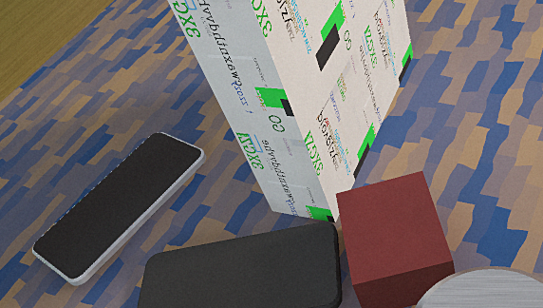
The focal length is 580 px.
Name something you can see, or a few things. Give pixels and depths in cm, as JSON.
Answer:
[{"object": "phone", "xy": [241, 282], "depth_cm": 40.1}, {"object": "block", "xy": [393, 242], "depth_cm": 34.8}]

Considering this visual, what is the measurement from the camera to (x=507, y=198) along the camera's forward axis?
1.277ft

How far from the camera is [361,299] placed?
34.8 cm

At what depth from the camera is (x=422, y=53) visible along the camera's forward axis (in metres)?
0.526

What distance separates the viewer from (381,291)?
1.126 ft

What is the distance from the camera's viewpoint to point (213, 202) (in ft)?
1.565

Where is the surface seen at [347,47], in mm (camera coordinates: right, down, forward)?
(53, -74, 404)

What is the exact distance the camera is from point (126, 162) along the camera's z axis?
1.758ft

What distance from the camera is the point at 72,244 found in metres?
0.481

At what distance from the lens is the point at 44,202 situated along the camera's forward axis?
545 mm

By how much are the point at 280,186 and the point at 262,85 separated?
9.9 centimetres

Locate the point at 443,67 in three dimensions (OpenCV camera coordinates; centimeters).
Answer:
(15.1, -7.6, 50.4)
